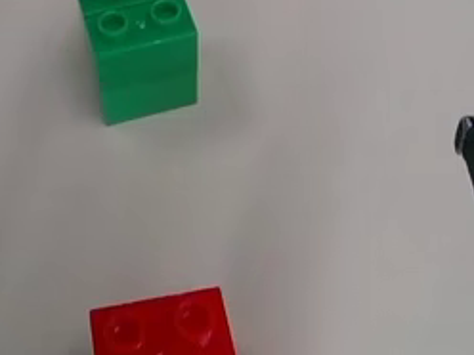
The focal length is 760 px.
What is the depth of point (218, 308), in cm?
16.4
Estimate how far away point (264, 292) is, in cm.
20.0
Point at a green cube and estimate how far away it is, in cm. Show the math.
Position in the image: (136, 16)
Endpoints: (93, 50), (196, 28)
Apparent size = sqrt((196 - 93)^2 + (50 - 28)^2) = 105 px
Real size: about 2.9 cm
Distance from the camera = focal length * real size / apparent size = 760 * 2.9 / 105 = 21.0 cm
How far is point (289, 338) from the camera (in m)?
0.192
